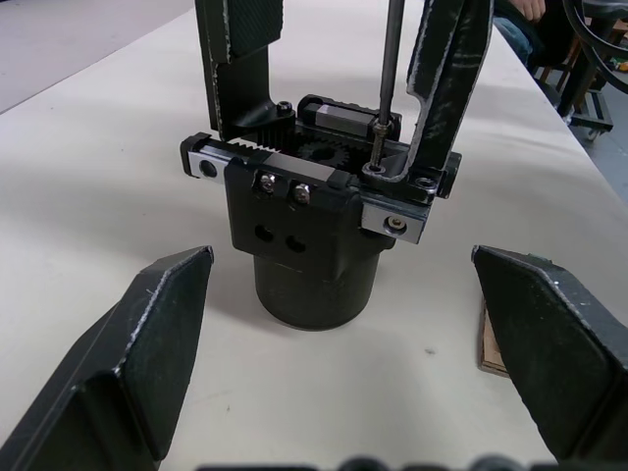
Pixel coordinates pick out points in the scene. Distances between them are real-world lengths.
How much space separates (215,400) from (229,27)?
10.7cm

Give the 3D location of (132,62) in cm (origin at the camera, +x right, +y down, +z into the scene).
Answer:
(-16.1, -14.9, 34.4)

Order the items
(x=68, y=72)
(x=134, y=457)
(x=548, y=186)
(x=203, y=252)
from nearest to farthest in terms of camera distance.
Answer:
(x=134, y=457) < (x=203, y=252) < (x=548, y=186) < (x=68, y=72)

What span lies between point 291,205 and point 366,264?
0.04 meters

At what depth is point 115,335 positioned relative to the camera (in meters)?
0.06

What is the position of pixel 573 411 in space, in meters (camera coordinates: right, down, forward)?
(0.044, 0.031, 0.065)

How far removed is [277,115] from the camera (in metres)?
0.13

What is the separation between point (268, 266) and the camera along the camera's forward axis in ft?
0.43

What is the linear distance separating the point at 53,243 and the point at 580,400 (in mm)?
191

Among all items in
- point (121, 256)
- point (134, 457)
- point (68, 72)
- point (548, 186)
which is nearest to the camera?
point (134, 457)

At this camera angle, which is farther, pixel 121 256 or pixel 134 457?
pixel 121 256

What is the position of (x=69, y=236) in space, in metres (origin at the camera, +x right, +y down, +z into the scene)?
(-0.109, 0.003, 0.172)

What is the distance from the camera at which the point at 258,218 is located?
0.357 ft

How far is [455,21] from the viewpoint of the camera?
7.5 centimetres

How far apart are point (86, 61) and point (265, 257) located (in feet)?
1.09

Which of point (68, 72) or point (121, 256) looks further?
point (68, 72)

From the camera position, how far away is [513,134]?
27.3cm

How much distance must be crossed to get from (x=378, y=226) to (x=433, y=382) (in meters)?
0.06

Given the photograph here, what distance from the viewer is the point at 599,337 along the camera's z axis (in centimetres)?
6.2

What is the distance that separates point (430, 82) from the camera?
8.4 centimetres

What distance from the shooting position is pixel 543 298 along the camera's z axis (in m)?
0.07

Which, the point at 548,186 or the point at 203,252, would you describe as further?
the point at 548,186
